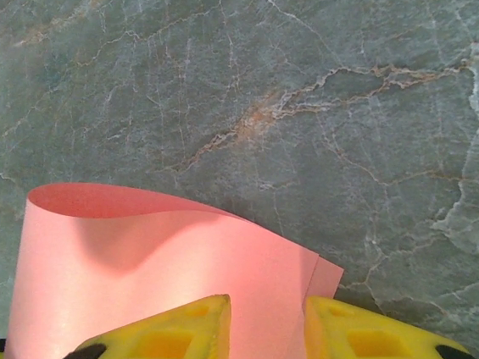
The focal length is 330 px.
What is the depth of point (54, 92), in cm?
17.3
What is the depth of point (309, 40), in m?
0.10
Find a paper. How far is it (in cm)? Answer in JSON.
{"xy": [80, 268], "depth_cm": 8.5}
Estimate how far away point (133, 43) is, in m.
0.14
